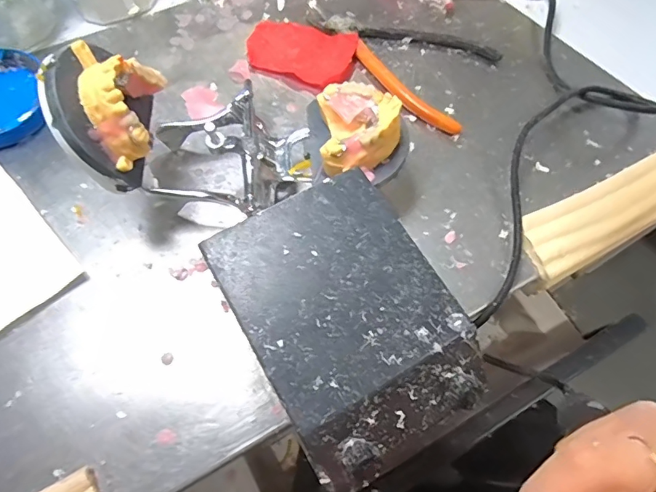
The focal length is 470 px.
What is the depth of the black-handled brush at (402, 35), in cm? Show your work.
Edge pixels: (308, 19), (501, 55)
Real size parallel to the image plane ≈ 15.5 cm
Apparent size = √((501 − 308)² + (55 − 19)²) = 196 px
Distance from the camera = focal length × real size / apparent size = 470 × 15.5 / 196 = 37.2 cm
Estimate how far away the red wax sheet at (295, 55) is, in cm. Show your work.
Edge pixels: (246, 44), (353, 62)
Real size parallel to the image plane ≈ 8.3 cm
Apparent size = √((353 − 246)² + (62 − 44)²) = 109 px
Distance from the camera = focal length × real size / apparent size = 470 × 8.3 / 109 = 35.8 cm
